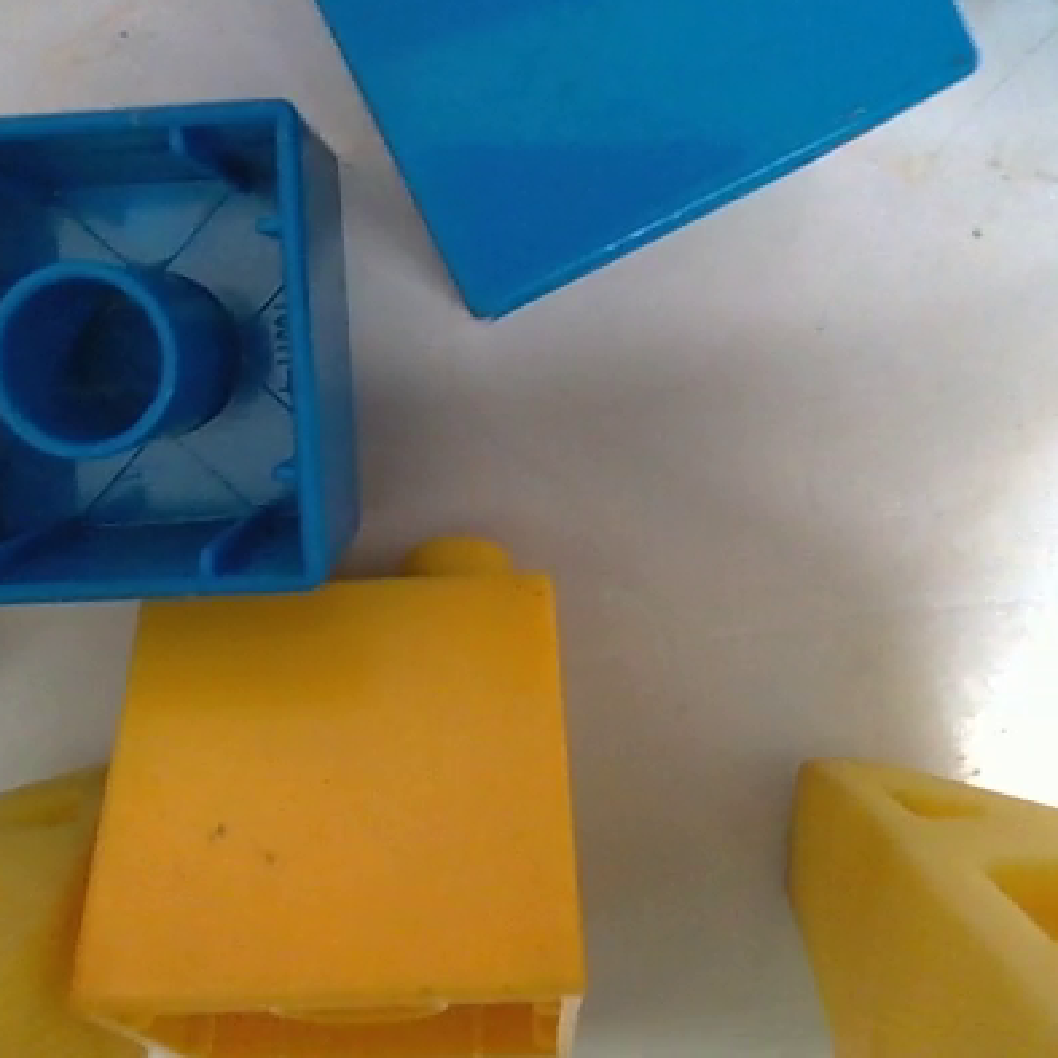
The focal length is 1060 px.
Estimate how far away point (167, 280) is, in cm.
7.6
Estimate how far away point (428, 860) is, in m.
0.067
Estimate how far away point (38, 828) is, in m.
0.076
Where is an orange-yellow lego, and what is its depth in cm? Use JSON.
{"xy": [337, 863], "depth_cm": 6.7}
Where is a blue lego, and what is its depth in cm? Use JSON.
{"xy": [89, 318], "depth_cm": 8.0}
